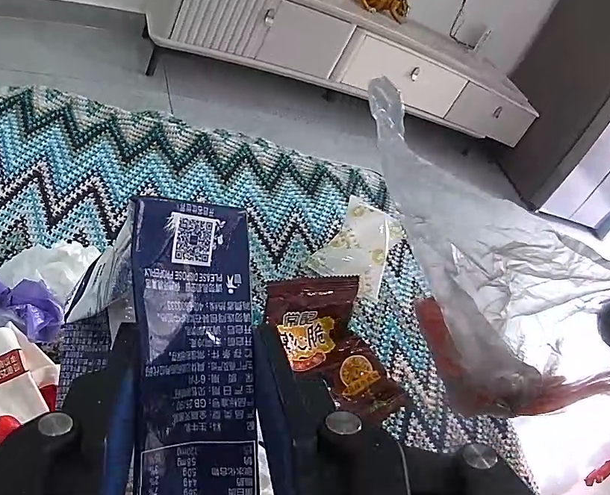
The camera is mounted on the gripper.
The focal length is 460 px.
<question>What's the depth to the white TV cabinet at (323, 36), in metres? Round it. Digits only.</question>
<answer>1.40</answer>
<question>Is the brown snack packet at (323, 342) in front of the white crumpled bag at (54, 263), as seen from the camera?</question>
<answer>No.</answer>
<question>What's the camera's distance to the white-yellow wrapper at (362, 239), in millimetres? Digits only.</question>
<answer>391</answer>
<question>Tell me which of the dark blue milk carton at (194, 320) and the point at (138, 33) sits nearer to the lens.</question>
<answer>dark blue milk carton at (194, 320)</answer>
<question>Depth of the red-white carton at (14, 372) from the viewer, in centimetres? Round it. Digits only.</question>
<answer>18</answer>
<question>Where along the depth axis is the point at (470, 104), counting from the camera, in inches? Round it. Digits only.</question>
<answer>72</answer>
